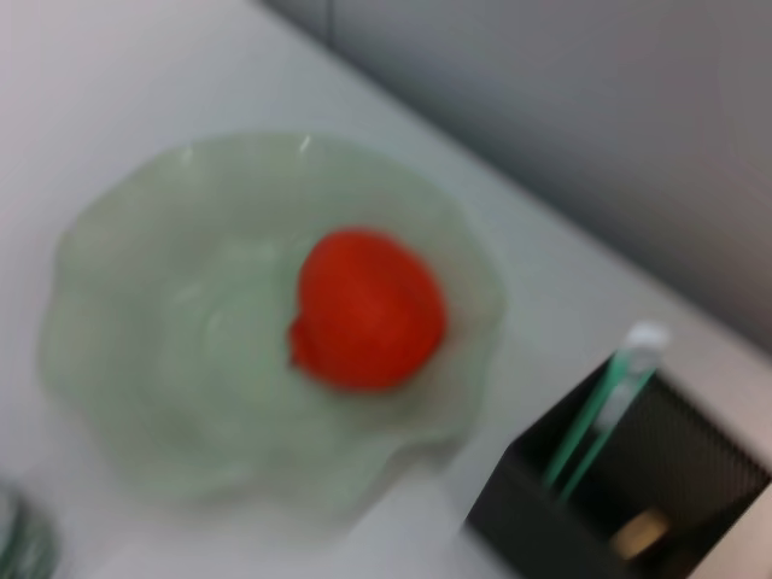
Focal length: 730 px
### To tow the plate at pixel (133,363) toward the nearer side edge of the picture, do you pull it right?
no

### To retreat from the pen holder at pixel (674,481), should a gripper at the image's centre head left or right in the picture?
left

